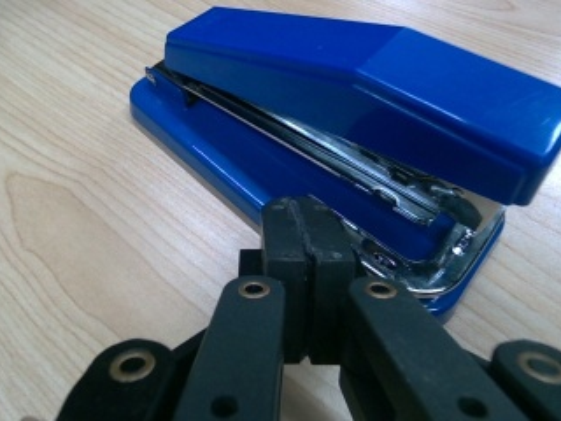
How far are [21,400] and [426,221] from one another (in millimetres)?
114

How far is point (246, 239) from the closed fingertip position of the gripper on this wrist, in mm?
17

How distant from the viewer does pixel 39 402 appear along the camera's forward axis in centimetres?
9.4

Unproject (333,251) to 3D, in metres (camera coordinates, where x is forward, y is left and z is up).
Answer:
(0.077, -0.011, -0.008)

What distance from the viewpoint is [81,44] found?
0.176 meters

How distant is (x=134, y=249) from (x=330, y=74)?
0.256ft

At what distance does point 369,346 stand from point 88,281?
0.087 m

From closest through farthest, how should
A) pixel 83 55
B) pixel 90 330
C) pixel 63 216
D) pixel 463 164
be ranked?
pixel 463 164 < pixel 90 330 < pixel 63 216 < pixel 83 55

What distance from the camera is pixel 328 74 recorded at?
3.52 inches

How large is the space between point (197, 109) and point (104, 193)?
4.4 centimetres

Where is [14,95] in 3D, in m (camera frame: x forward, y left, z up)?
(0.156, 0.113, 0.049)

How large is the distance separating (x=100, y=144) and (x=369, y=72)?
0.344ft

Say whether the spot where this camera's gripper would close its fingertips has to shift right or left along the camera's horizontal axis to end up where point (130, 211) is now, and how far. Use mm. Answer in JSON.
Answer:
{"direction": "left", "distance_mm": 54}

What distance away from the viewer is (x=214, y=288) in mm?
112

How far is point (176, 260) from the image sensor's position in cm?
11.6

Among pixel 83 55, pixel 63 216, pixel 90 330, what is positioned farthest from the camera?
pixel 83 55

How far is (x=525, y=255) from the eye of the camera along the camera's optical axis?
0.120 meters

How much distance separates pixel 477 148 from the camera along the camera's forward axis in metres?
0.074

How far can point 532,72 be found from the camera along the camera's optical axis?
17.0cm

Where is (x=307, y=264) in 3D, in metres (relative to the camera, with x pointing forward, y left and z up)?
(0.077, -0.005, -0.011)

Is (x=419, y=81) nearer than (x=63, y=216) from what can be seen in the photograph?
Yes

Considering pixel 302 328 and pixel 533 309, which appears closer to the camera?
pixel 302 328

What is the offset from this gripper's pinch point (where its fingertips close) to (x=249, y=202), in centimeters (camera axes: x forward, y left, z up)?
(0.3, 1.3, 0.9)

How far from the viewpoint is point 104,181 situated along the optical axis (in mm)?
132

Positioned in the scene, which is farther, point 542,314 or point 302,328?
point 542,314

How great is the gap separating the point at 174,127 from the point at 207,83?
0.069ft

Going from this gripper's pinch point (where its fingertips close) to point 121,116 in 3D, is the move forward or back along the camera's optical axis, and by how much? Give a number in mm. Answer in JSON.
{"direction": "forward", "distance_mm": 37}
